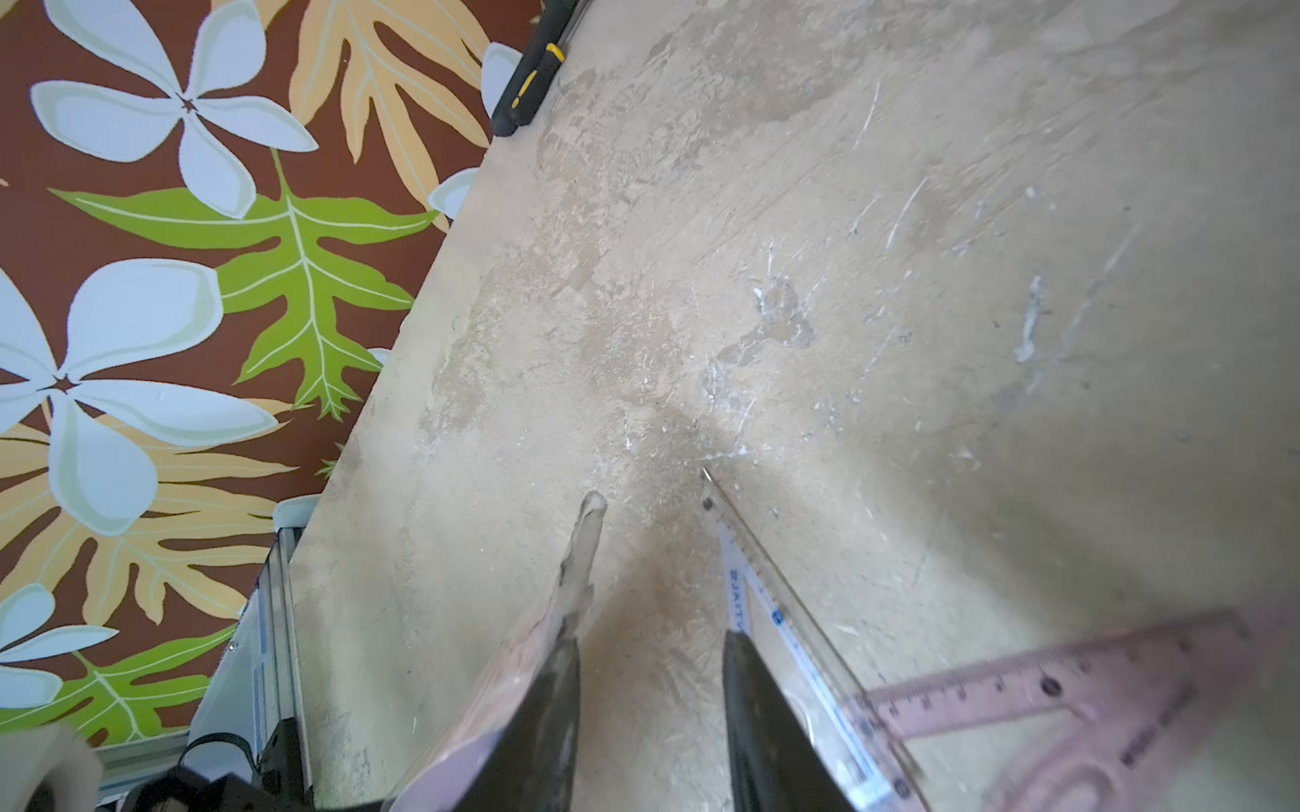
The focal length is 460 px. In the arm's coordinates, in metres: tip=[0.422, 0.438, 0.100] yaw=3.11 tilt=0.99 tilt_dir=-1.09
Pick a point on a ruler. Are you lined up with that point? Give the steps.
Ruler: pixel (781, 618)
Where the gripper would land if lowered vertically: (798, 632)
Offset right in the picture ~ -0.006 m
Offset up in the picture ~ 0.004 m
Picture right, in the arm's axes = (cos(yaw), sin(yaw)) = (cos(3.11), sin(3.11)) = (-1.000, 0.032)
Picture up, in the arm's axes = (-sin(yaw), cos(yaw)) = (-0.032, -1.000)
Move = offset right * picture right + offset up * picture up = -0.006 * (-1.000, 0.032) + 0.004 * (-0.032, -1.000) = (0.006, -0.004) m
Target = tip + move = (0.422, 0.438) + (0.006, -0.004) = (0.428, 0.434) m
Length of the move = sqrt(0.006**2 + (-0.004)**2) = 0.007 m
Lined up (within 0.02 m)? 0.007 < 0.02, so yes
